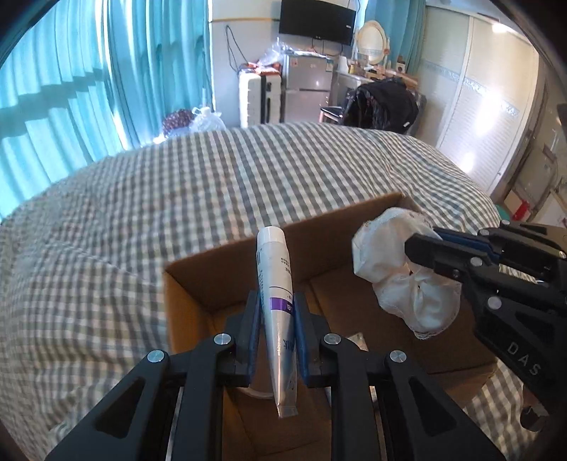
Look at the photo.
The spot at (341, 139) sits 43 cm from the camera.
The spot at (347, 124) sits 104 cm from the camera.
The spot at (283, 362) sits 9 cm from the camera.
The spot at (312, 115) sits 161 cm from the camera.
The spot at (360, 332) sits 21 cm from the camera.
